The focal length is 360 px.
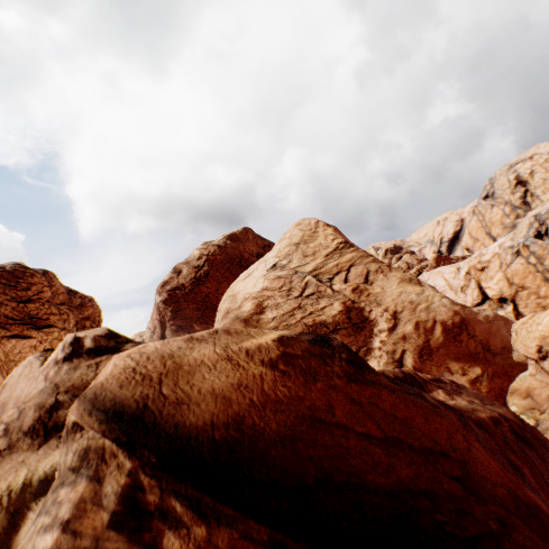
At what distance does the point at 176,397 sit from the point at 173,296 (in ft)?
169

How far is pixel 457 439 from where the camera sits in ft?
17.3

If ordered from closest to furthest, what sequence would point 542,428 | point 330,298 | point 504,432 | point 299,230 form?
point 504,432
point 542,428
point 330,298
point 299,230

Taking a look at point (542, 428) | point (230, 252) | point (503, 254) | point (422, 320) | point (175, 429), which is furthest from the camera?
point (230, 252)

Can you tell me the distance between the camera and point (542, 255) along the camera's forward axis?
1711 inches

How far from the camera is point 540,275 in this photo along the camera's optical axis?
1730 inches

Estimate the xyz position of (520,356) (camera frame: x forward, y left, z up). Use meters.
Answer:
(24.73, -16.57, -5.57)

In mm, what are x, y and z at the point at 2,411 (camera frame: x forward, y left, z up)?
(8998, 6978, -3520)

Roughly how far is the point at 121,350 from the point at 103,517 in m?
5.45

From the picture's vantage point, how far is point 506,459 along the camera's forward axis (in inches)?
282

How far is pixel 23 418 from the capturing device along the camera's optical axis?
694cm

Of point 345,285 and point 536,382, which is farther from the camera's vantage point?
point 345,285

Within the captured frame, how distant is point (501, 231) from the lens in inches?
2409

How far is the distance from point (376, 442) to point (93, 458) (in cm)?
360

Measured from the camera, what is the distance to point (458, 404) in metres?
9.10

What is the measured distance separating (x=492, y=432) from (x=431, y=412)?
3788 mm

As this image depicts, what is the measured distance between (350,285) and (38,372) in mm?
28889

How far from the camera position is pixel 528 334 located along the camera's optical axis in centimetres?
2083

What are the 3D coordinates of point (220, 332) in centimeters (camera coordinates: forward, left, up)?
(602, 92, -99)

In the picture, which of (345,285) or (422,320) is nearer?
(422,320)

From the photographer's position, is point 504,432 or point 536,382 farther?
point 536,382

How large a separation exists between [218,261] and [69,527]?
5537cm

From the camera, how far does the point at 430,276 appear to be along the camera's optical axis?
7379 centimetres
